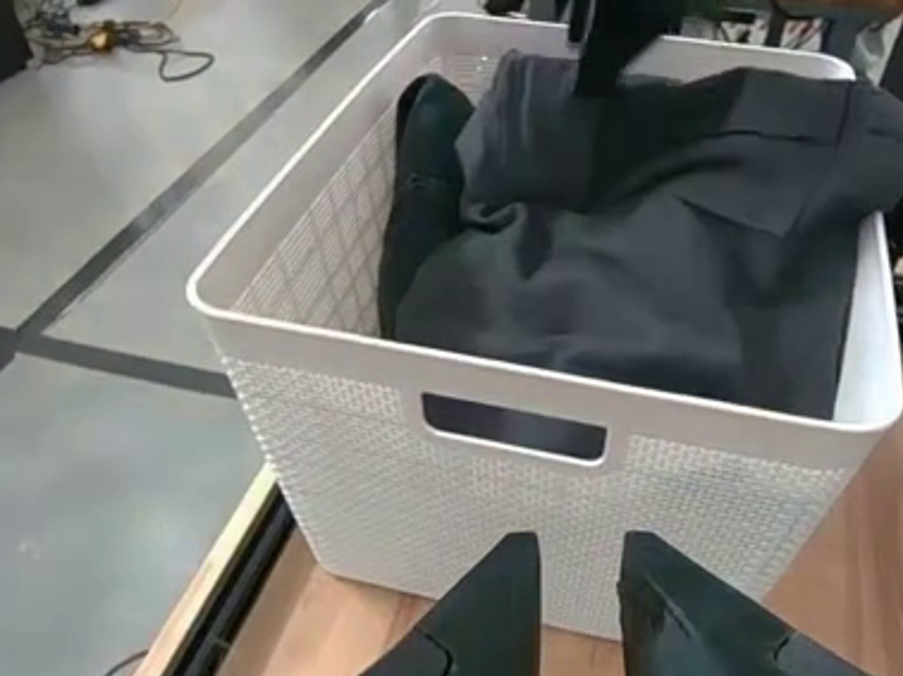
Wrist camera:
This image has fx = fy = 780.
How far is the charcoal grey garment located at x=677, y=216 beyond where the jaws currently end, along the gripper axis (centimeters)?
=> 38.9
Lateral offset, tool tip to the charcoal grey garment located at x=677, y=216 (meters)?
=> 0.086 to the right
